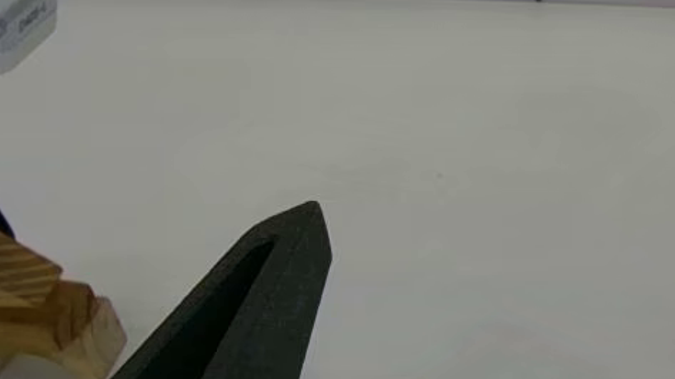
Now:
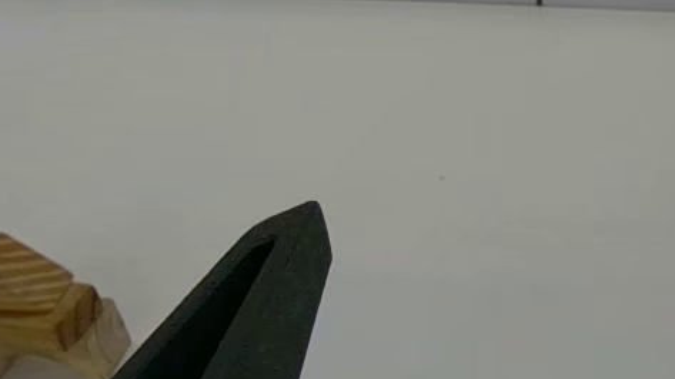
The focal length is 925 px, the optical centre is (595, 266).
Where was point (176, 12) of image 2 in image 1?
[172, 8]
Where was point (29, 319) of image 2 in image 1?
[23, 317]
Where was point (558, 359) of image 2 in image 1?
[558, 358]
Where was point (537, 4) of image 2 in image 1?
[536, 0]
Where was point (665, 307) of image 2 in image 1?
[666, 305]
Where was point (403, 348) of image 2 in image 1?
[402, 347]
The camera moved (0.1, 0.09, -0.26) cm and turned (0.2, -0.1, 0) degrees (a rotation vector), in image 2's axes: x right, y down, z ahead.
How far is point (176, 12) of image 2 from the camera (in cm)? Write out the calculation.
In image 1: (172, 8)
Lens distortion: small
With the camera's turn undone = (172, 8) rotated by (-0.2, 0.1, 0) degrees = (174, 12)
Disparity in x = 174 − 176 = -2 px, too small to triangulate
Estimated depth ≈ 69.1 cm
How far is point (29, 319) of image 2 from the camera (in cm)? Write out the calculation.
In image 1: (23, 317)
Lens distortion: small
With the camera's turn undone = (23, 317) rotated by (-0.2, 0.1, 0) degrees = (25, 320)
Disparity in x = 25 − 29 = -4 px, too small to triangulate
Estimated depth ≈ 36.5 cm
